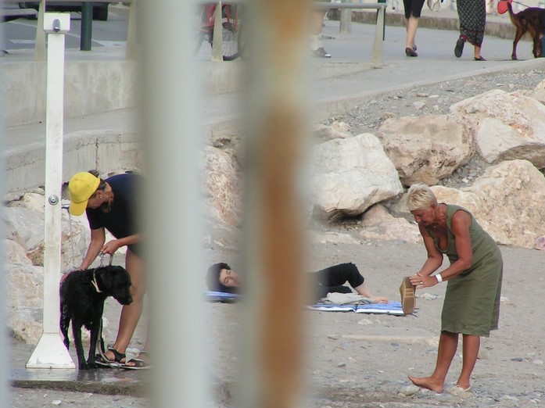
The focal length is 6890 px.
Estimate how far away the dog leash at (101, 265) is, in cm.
4380.0
